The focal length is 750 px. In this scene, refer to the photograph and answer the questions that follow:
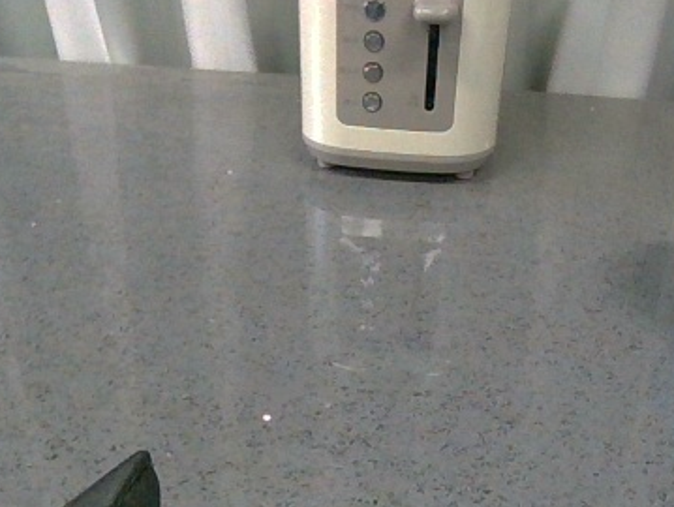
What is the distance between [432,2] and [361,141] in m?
0.111

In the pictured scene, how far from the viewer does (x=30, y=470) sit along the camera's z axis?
30.7cm

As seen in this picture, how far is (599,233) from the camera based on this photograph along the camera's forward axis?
501mm

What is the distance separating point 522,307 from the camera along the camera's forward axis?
418 mm

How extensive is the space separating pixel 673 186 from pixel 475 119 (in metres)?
0.174

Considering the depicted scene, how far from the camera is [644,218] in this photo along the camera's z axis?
52.3 centimetres

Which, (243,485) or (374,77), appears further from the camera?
(374,77)

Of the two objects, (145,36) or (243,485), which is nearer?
(243,485)

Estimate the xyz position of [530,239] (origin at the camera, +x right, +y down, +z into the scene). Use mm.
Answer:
(129, -9, 493)

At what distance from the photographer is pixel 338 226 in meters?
0.510

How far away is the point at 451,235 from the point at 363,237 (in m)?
0.059

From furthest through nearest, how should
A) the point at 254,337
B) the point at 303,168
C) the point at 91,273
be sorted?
the point at 303,168 > the point at 91,273 > the point at 254,337

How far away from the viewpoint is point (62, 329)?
39.9 cm

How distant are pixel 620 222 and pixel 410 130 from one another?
0.163m

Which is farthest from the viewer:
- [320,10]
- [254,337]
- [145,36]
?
[145,36]

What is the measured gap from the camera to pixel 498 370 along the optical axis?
363 millimetres

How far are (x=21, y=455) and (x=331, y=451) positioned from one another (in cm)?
12.9

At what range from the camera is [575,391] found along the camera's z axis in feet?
1.144

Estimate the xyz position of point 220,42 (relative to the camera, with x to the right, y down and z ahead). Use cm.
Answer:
(-12.2, -22.3, 83.1)

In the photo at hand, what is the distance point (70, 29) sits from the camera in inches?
33.91

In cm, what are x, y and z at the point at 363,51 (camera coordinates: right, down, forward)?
(1.9, -13.7, 52.7)

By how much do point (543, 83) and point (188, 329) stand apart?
0.553 metres

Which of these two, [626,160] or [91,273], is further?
[626,160]
